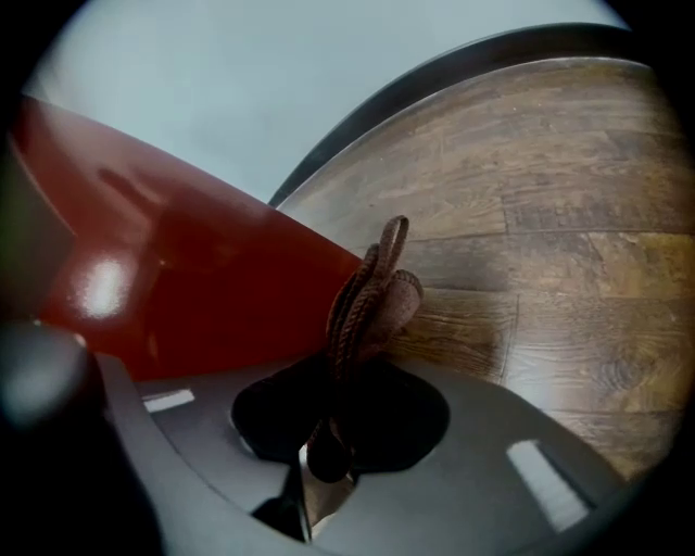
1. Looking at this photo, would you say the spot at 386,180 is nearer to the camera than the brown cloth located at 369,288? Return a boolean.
false
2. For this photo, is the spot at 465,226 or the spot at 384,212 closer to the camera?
the spot at 465,226
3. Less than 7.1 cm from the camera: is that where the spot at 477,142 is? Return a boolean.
false
